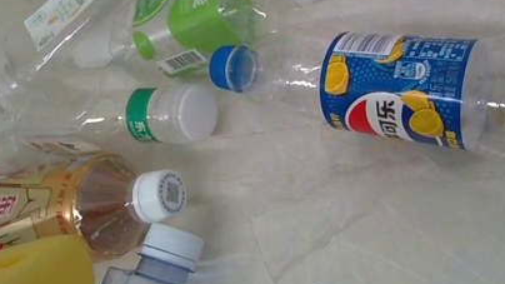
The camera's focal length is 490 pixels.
- If the gripper's shell got scuffed by the brown-labelled bottle at (33, 209), which side, left or right in the camera's view, would the scuff least likely be on?
- Right
- If a strip of tape covers one side edge of the picture far enough to hide the green-labelled bottle at (189, 15) but not the brown-labelled bottle at (33, 209), which edge is it on: right or left?
- Right
